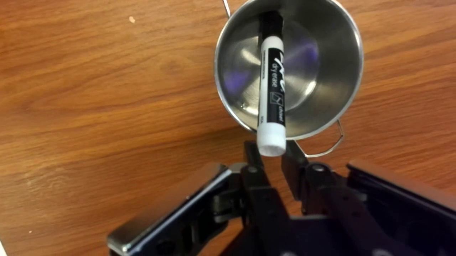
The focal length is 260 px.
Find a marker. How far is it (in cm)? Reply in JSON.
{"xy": [272, 88], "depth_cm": 16.7}
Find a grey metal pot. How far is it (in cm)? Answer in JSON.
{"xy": [343, 46], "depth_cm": 17.5}
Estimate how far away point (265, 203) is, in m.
0.094
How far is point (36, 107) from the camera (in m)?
0.238
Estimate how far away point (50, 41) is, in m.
0.225
